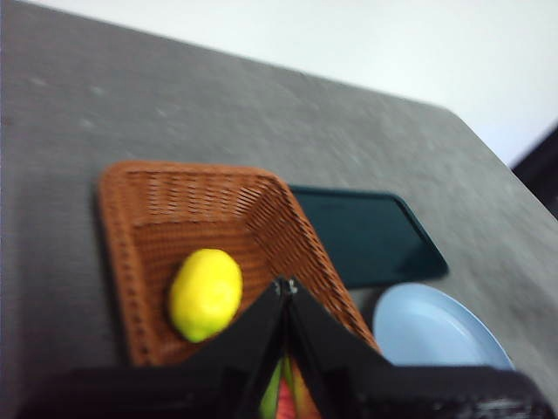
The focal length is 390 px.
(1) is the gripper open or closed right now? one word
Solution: Closed.
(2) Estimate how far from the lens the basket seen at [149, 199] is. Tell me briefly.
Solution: About 382 millimetres from the camera.
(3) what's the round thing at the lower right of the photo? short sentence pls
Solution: It's a light blue plate.
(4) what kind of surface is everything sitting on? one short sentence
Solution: Everything is sitting on a dark grey surface that looks like a tabletop.
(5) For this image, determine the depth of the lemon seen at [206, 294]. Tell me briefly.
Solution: Roughly 305 millimetres.
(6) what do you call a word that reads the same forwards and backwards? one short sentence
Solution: It's called a palindrome.
